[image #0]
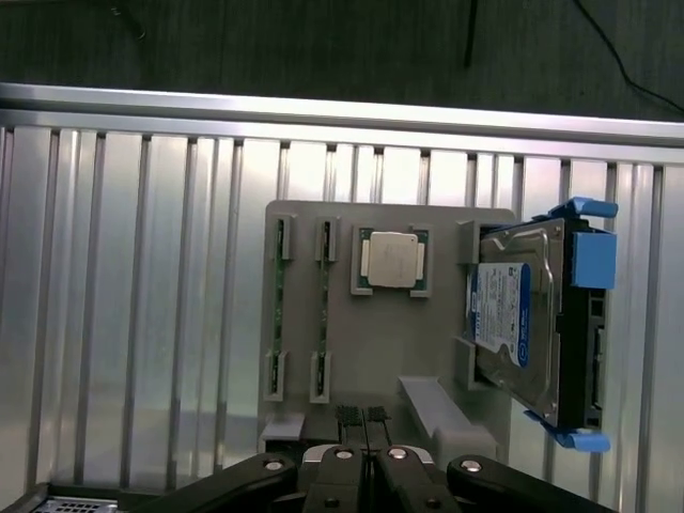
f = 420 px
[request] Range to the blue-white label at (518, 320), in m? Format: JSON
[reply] {"estimate_m": 0.241}
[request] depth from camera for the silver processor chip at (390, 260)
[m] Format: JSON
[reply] {"estimate_m": 0.334}
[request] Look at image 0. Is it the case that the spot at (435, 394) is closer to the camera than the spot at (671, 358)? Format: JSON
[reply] {"estimate": true}
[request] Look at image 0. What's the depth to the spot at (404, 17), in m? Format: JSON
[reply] {"estimate_m": 1.220}
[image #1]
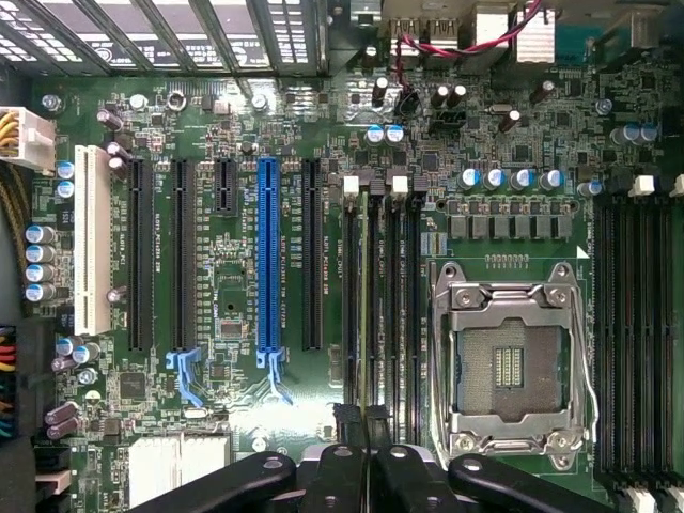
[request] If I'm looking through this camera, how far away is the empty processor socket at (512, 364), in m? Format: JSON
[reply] {"estimate_m": 0.204}
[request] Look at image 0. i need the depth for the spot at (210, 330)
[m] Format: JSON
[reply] {"estimate_m": 0.356}
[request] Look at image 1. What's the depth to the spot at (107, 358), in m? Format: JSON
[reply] {"estimate_m": 0.202}
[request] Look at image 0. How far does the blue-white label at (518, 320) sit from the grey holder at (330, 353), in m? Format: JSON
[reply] {"estimate_m": 0.155}
